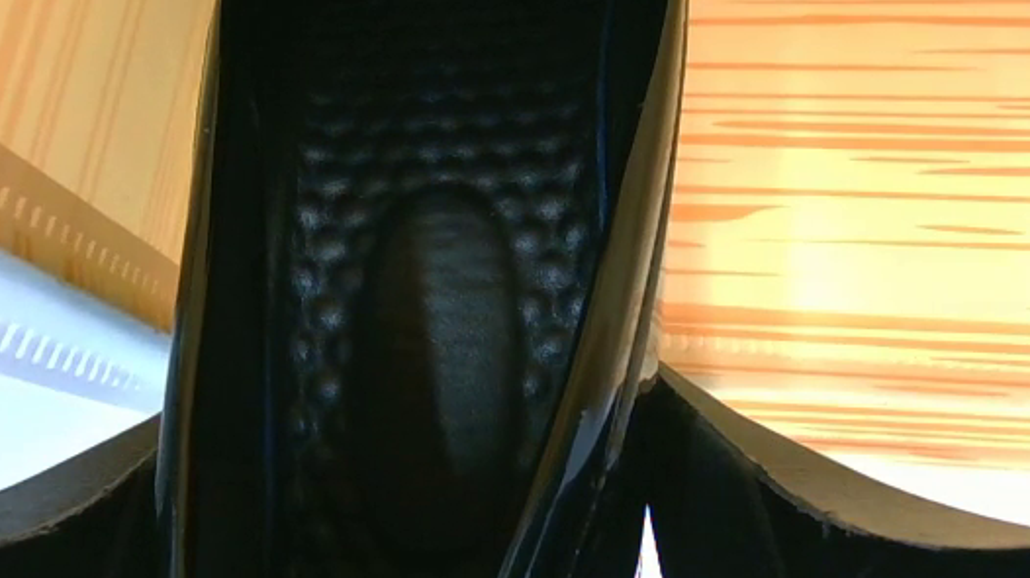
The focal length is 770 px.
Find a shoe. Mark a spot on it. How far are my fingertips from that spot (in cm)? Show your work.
Where the fingertips would meet: at (448, 375), depth ~ 14.9 cm
Shoe: at (404, 512), depth ~ 9.9 cm
Ahead = object depth - fingertip depth = 9.9 - 14.9 = -5.0 cm
Right of the fingertips ~ -0.5 cm
Down from the fingertips ~ 1.1 cm
Straight-line distance = sqrt(ahead**2 + right**2 + down**2) = sqrt((-5.0)**2 + (-0.5)**2 + 1.1**2) = 5.1 cm
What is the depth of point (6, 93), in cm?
11.6
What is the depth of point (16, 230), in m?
0.119
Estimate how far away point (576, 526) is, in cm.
9.5
